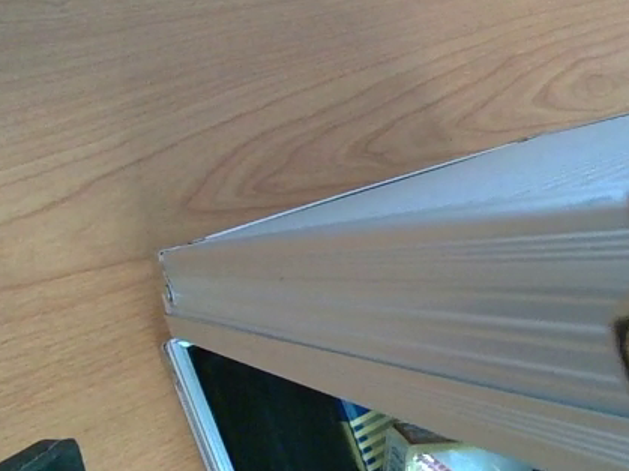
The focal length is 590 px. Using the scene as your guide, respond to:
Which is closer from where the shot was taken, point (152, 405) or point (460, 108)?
point (152, 405)

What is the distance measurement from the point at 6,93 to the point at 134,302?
97 millimetres

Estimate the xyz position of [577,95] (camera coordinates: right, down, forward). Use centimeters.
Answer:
(18.0, -9.6, 39.4)

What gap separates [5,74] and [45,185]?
48 millimetres

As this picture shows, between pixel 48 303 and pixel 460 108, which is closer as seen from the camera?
pixel 48 303

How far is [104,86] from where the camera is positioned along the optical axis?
0.851 ft

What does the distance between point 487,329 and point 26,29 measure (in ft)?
0.823

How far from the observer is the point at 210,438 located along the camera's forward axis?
213 millimetres

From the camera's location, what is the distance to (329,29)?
317mm

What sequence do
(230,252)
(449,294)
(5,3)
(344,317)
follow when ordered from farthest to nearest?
(5,3)
(230,252)
(344,317)
(449,294)

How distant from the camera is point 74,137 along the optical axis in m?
0.249

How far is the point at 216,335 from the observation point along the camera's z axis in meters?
0.162

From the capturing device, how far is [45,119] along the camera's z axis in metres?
0.246

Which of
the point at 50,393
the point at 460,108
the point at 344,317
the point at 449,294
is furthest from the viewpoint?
the point at 460,108

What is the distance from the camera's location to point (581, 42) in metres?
0.408

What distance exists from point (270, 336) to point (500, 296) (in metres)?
0.075

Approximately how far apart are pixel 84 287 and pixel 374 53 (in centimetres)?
19.5

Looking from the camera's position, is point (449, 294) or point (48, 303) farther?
point (48, 303)

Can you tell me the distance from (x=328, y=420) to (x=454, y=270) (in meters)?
0.197

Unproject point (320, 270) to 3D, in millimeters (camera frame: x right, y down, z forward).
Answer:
(1, 6, 99)

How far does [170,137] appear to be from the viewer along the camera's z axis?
267 mm

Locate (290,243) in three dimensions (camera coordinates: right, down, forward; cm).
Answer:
(-0.4, 0.2, 10.8)

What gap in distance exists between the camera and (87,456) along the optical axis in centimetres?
22.4
